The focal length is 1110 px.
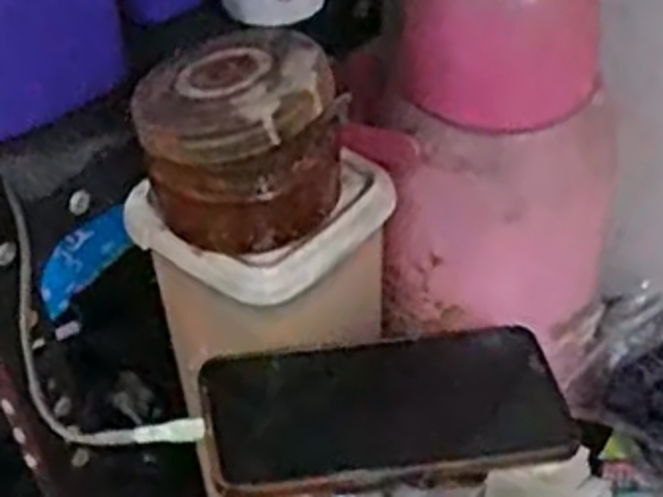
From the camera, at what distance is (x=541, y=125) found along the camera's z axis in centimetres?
50.6

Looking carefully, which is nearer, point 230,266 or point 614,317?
point 230,266

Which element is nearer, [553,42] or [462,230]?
[553,42]

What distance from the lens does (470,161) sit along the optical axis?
1.714 ft

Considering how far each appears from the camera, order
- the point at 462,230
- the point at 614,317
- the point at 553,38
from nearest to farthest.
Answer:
the point at 553,38, the point at 462,230, the point at 614,317

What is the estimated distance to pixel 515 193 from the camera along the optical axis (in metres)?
0.53

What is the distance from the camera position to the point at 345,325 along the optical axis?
0.59 metres

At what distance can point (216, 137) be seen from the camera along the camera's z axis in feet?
1.51

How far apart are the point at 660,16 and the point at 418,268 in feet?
0.56

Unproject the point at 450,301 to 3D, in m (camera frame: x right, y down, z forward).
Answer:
(0.061, 0.028, 0.580)

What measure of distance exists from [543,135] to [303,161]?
0.11 m

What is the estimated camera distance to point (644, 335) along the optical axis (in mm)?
615

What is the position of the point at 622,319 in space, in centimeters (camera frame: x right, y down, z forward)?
(15.8, 3.9, 61.4)

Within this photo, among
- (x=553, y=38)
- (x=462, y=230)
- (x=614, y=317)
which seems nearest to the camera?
(x=553, y=38)

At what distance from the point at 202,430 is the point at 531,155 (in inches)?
7.69

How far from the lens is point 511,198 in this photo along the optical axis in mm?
529

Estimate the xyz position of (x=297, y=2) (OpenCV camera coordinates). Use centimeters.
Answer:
(-1.8, -12.8, 58.0)

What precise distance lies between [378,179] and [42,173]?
6.36 inches

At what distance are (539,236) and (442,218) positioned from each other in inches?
1.87

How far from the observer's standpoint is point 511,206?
532mm

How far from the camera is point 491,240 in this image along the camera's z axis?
0.55 m

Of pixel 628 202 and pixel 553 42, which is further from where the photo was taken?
pixel 628 202

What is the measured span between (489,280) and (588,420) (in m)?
0.11
